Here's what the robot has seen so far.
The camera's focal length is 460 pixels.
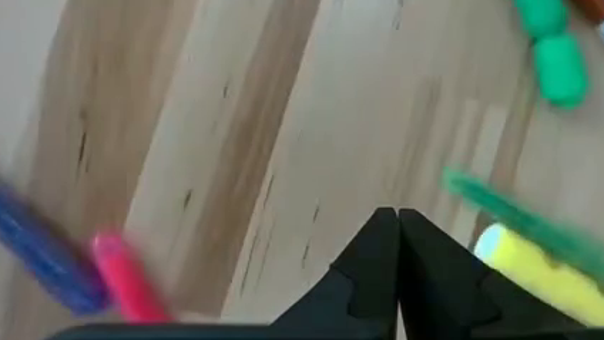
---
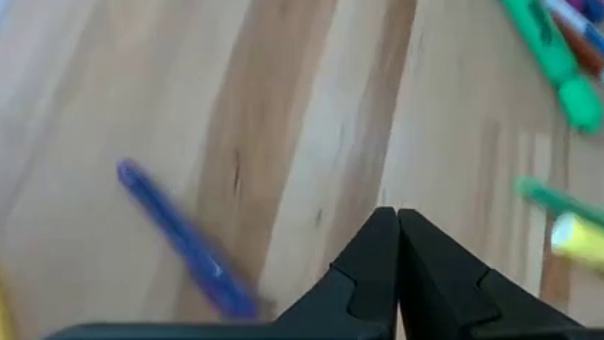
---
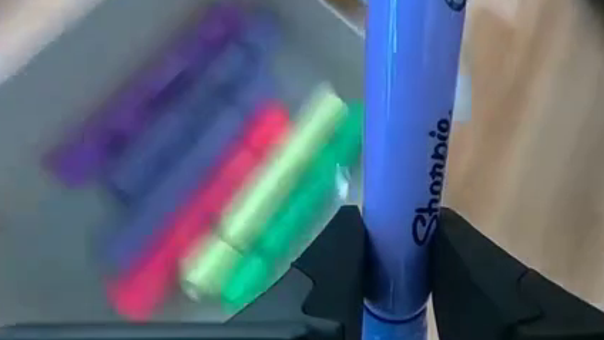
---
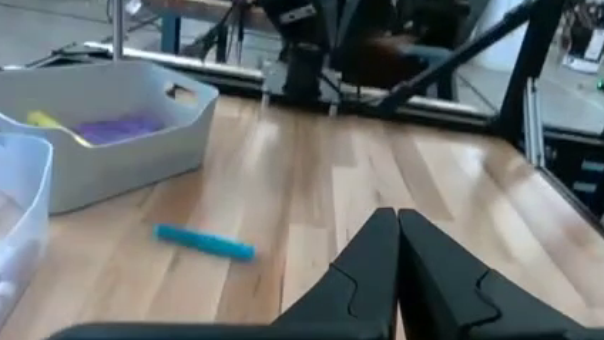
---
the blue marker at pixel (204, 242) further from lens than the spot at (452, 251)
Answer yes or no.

Yes.

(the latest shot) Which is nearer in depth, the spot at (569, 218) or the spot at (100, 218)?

The spot at (100, 218).

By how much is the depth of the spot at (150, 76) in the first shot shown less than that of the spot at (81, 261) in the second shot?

1.1 inches.

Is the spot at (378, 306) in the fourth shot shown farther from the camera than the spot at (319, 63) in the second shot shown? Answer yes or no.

No.

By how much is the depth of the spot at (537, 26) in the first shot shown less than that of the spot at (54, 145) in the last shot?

7.8 inches.

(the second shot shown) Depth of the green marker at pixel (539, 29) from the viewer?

Around 9.3 inches.

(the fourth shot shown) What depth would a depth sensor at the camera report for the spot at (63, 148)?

Around 14.6 inches.

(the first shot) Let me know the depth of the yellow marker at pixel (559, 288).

Around 6.6 inches.

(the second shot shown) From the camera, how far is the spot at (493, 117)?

Around 9.3 inches.

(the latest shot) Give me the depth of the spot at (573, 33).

Around 146.4 inches.

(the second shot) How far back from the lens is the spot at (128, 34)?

Around 9.4 inches.

